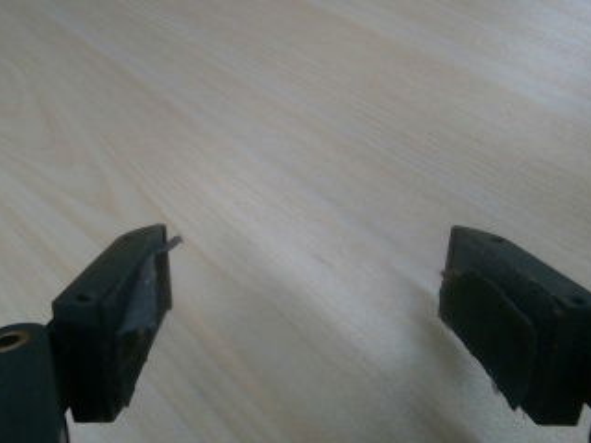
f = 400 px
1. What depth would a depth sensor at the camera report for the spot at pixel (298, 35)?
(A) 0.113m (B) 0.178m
(B)
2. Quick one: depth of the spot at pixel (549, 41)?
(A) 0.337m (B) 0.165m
(B)
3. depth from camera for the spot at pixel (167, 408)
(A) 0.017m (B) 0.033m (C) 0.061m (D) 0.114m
(D)
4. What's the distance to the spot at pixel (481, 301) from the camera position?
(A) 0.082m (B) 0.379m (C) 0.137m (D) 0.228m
(A)
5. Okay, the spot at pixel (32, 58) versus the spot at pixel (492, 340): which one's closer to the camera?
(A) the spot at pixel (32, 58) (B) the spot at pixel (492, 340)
(B)
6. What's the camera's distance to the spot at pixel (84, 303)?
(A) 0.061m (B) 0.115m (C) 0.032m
(A)
